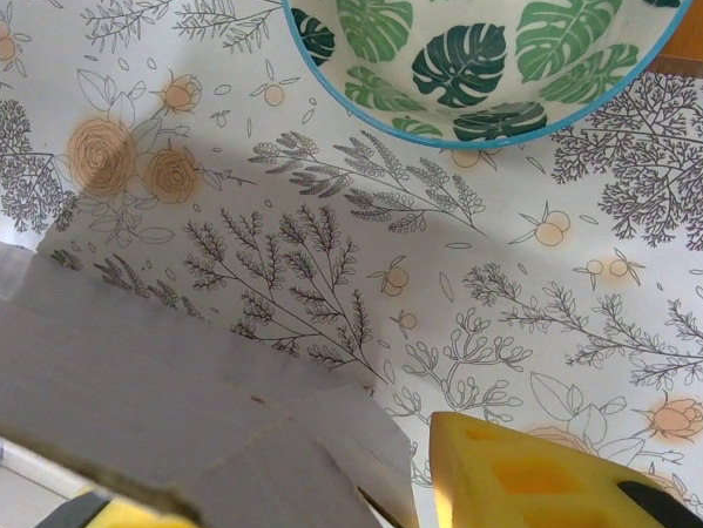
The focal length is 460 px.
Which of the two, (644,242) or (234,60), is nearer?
(644,242)

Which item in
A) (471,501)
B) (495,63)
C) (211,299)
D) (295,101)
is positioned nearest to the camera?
(471,501)

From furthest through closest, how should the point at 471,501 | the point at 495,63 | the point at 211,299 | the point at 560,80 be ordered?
the point at 211,299
the point at 495,63
the point at 560,80
the point at 471,501

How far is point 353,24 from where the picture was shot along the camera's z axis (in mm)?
170

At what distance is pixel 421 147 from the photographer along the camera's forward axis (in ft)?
0.641

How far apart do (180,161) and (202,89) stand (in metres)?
0.035

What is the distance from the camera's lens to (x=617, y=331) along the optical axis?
0.612 feet

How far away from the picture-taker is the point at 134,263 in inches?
9.28

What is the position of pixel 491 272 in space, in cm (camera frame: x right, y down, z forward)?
(6.0, 0.4, 19.5)

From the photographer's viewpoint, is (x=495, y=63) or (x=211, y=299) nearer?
(x=495, y=63)

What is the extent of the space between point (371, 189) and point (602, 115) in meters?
0.097

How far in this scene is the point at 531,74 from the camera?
167mm

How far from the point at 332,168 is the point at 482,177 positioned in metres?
0.065

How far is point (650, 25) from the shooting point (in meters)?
0.126

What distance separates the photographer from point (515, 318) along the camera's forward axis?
0.641 feet

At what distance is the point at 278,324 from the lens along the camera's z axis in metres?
0.221

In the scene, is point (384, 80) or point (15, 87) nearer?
point (384, 80)

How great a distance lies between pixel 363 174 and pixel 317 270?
0.049 metres

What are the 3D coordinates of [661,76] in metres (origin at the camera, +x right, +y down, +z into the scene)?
(0.119, -0.072, 0.171)

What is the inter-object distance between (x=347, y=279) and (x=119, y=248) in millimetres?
122

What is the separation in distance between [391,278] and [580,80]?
0.106m

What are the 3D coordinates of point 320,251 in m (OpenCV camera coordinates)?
(-0.014, -0.006, 0.212)

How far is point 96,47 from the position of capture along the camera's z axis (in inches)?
8.85
